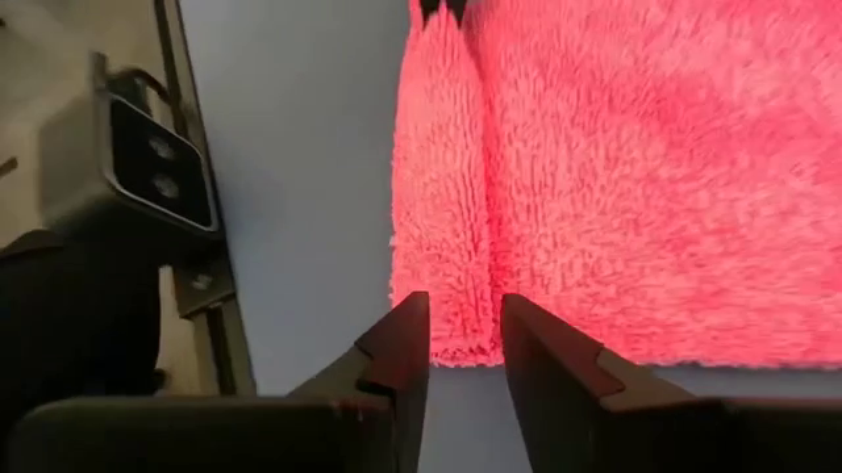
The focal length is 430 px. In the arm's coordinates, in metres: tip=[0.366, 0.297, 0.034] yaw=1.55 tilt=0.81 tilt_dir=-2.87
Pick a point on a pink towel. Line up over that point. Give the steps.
Pink towel: pixel (619, 183)
Going straight down, the gripper lands at: (479, 327)
Gap right in the image ≈ 0.048 m
Gap up in the image ≈ 0.045 m
Image right, in the arm's axes = (cos(yaw), sin(yaw)) = (cos(1.55), sin(1.55)) = (0.021, 1.000)
Image up, in the arm's axes = (-sin(yaw), cos(yaw)) = (-1.000, 0.021)
Move = gap right × image right + gap up × image up = 0.048 × (0.021, 1.000) + 0.045 × (-1.000, 0.021) = (-0.044, 0.049) m
New position = tip + move = (0.366, 0.297) + (-0.044, 0.049) = (0.322, 0.346) m
Distance to move = √((-0.044)² + 0.049²) = 0.066 m
Lined up to begin with (within 0.02 m)? 0.066 ≥ 0.02, so no
